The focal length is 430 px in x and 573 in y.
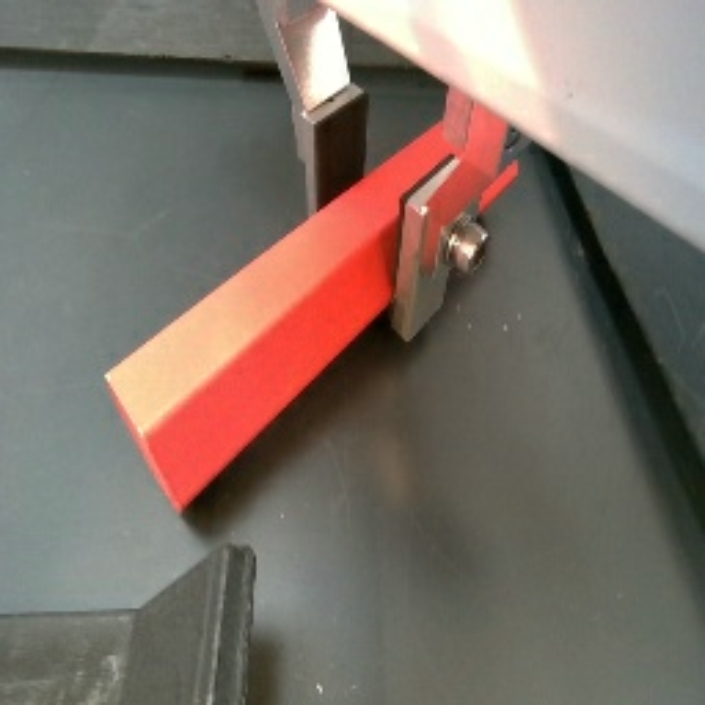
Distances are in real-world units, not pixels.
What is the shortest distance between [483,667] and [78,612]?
0.309ft

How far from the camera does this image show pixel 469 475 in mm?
125

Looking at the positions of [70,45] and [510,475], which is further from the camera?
[70,45]

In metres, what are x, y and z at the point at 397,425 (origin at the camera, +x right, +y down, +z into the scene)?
(0.016, 0.016, 0.132)

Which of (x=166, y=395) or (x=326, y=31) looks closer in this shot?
(x=166, y=395)

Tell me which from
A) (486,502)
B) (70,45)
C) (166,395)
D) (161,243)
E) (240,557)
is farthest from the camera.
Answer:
(70,45)

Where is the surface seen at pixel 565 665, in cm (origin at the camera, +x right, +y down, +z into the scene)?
(5.3, 5.5, 10.2)

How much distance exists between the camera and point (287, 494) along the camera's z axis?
12.0cm

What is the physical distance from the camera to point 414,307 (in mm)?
130

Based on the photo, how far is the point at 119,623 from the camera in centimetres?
9.6

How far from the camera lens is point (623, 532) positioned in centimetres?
11.8

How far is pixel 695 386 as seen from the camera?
0.409 ft

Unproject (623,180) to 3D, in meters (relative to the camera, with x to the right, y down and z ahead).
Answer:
(0.041, -0.019, 0.063)

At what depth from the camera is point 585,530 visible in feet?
0.387

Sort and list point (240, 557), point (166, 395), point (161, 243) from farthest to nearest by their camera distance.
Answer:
point (161, 243) > point (166, 395) > point (240, 557)

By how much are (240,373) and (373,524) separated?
4.7 centimetres

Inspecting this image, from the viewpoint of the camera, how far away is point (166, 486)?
0.105m

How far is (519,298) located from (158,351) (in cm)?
12.4

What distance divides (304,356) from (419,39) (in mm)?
66

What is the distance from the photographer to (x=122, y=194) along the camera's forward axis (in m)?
0.181

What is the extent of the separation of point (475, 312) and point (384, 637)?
0.090m

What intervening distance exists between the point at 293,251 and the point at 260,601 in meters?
0.070

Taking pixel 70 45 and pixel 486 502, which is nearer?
pixel 486 502
